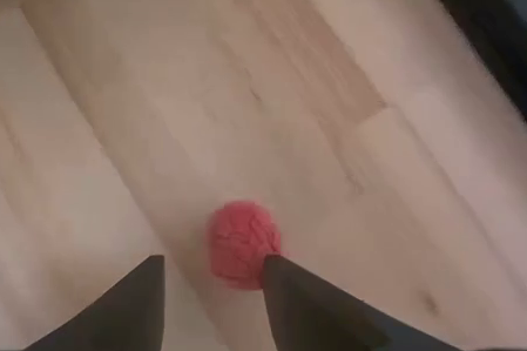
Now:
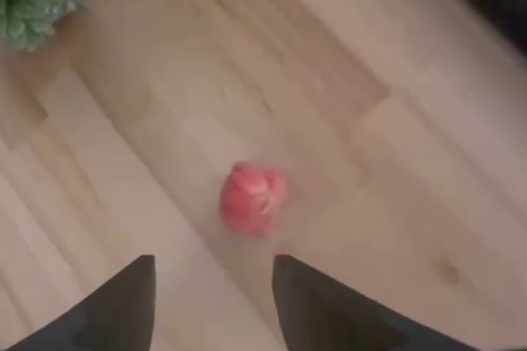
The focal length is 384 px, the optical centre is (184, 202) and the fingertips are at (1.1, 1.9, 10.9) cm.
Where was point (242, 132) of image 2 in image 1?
[227, 122]
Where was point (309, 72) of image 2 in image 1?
[306, 68]
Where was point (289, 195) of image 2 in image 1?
[273, 200]
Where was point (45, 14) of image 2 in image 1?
out of view
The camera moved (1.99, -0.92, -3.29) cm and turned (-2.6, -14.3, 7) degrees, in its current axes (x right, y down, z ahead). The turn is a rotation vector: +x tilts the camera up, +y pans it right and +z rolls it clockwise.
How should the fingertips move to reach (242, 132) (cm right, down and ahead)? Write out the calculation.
Same point in image 1: (227, 122)
Lens distortion: small
Corrected for the turn = (227, 122) rotated by (2.6, 14.3, -7) degrees = (318, 87)
Disparity in x = 318 - 242 = 76 px
Pixels from centre = 318 - 184 = 134 px
Depth = (focal length * move right - pixels from centre * move ahead) / disparity = (384 * 1.99 - 134 * (-3.29)) / 76 = (764.16 - (-440.86)) / 76 = 1205.02 / 76 = 15.9 cm
Right of the camera = (x - centre x) * depth / focal length = (242 - 184) * 15.9 / 384 = 2.4 cm
Down from the camera = (y - centre y) * depth / focal length = (132 - 202) * 15.9 / 384 = -2.9 cm
Offset = (right, down, depth) - fingertips = (2.4, -2.9, 15.9) - (1.1, 1.9, 10.9) = (1.3, -4.8, 5.0) cm
Between the fingers? no
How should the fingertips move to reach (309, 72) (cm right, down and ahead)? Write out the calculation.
Same point in image 1: (306, 68)
Lens distortion: small
Corrected for the turn = (306, 68) rotated by (2.6, 14.3, -7) degrees = (405, 9)
Disparity in x = 405 - 309 = 96 px
Pixels from centre = 405 - 184 = 221 px
Depth = (focal length * move right - pixels from centre * move ahead) / disparity = (384 * 1.99 - 221 * (-3.29)) / 96 = (764.16 - (-727.09)) / 96 = 1491.25 / 96 = 15.5 cm
Right of the camera = (x - centre x) * depth / focal length = (309 - 184) * 15.5 / 384 = 5.0 cm
Down from the camera = (y - centre y) * depth / focal length = (72 - 202) * 15.5 / 384 = -5.2 cm
Offset = (right, down, depth) - fingertips = (5.0, -5.2, 15.5) - (1.1, 1.9, 10.9) = (3.9, -7.1, 4.6) cm
Between the fingers? no
